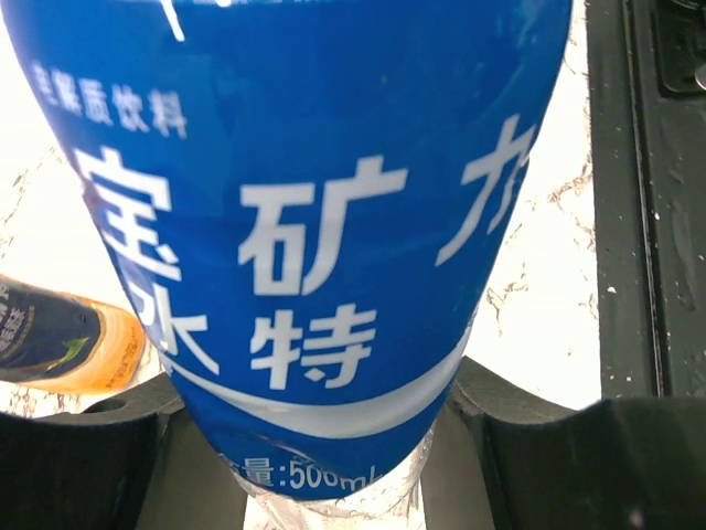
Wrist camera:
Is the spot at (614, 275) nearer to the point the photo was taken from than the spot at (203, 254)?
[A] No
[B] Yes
A
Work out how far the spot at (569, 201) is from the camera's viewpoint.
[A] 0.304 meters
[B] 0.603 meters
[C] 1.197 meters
A
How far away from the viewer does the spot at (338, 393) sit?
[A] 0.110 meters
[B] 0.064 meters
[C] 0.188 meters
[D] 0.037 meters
B
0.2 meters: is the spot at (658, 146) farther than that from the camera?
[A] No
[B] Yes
B
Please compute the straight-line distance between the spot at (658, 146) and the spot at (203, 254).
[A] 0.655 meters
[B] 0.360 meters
B
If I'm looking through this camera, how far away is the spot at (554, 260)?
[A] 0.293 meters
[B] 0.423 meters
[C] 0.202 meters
A
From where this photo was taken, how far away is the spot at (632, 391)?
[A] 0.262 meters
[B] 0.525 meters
A
